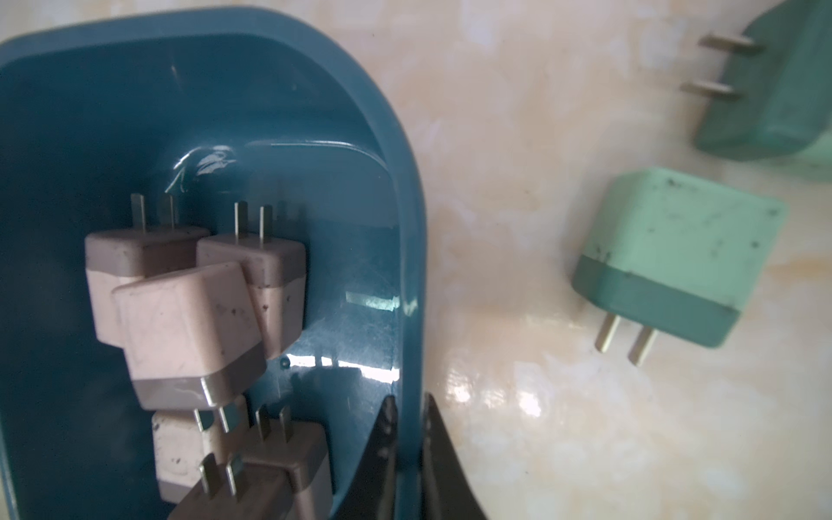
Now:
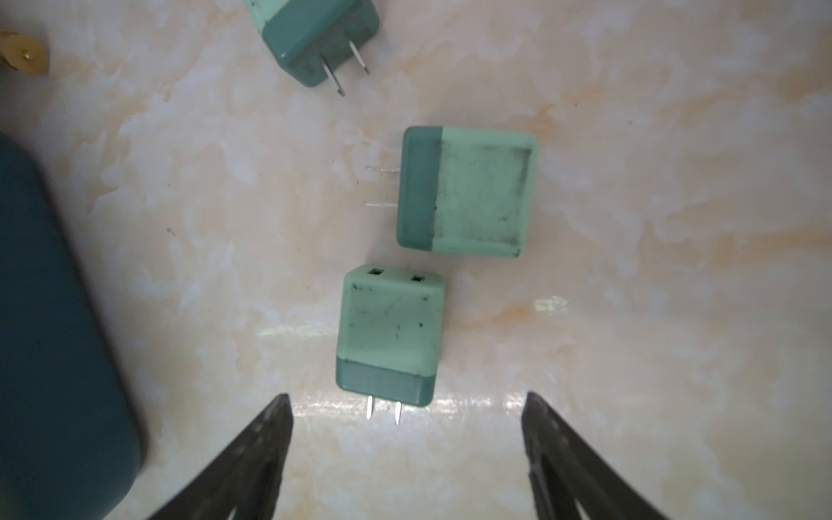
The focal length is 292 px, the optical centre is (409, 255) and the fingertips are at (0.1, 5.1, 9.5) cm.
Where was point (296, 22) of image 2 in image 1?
out of view
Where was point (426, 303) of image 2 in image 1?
[772, 218]
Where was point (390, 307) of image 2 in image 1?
[716, 216]
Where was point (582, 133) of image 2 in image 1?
out of view
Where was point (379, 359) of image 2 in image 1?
[679, 280]
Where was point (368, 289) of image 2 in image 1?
[691, 188]
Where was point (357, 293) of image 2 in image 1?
[672, 191]
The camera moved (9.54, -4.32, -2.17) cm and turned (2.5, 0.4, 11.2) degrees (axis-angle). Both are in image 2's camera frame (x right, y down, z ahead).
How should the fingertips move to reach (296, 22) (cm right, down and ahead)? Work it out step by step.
In image 1: out of view, so can't triangulate
Estimated depth ≈ 10.3 cm
Right of the camera ≈ -4.0 cm
Down from the camera ≈ -7.7 cm
Offset = (right, down, depth) - fingertips = (-4.0, -7.7, 10.3) - (0.1, 5.1, 9.5) = (-4.1, -12.8, 0.8) cm
Would the fingertips close on that exact spot? no
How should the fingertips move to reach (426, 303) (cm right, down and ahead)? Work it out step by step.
In image 1: (772, 218)
Lens distortion: small
Corrected for the turn = (772, 218) rotated by (-2.5, -0.4, -11.2) degrees = (751, 163)
Parallax in x = 751 - 426 = 325 px
Pixels from centre = 751 - 409 = 342 px
Depth = (focal length × move right - pixels from centre × move ahead) / parallax = (292 × 9.54 - 342 × (-2.17)) / 325 = (2785.68 - (-742.14)) / 325 = 3527.82 / 325 = 10.9 cm
Right of the camera = (x - centre x) × depth / focal length = (426 - 409) × 10.9 / 292 = 0.6 cm
Down from the camera = (y - centre y) × depth / focal length = (303 - 255) × 10.9 / 292 = 1.8 cm
Offset = (right, down, depth) - fingertips = (0.6, 1.8, 10.9) - (0.1, 5.1, 9.5) = (0.5, -3.3, 1.4) cm
Would the fingertips close on that exact spot? no
